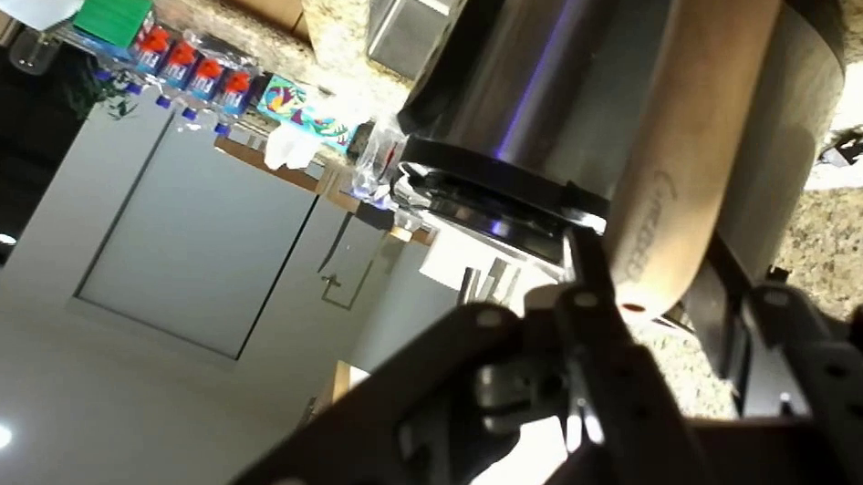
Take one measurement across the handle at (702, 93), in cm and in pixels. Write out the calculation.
Real span ≈ 2.2 cm
Opposite edges: (651, 80), (748, 106)
Apparent span = sqrt((748 - 651)^2 + (106 - 80)^2) = 100 px
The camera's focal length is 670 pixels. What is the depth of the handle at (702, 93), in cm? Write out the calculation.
Depth = focal length * real span / apparent span = 670 * 2.2 / 100 = 14.7 cm
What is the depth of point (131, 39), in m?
1.373
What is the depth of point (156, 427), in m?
4.580
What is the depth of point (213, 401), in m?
4.822
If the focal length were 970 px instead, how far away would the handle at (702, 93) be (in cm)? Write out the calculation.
Depth = focal length * real span / apparent span = 970 * 2.2 / 100 = 21.3 cm
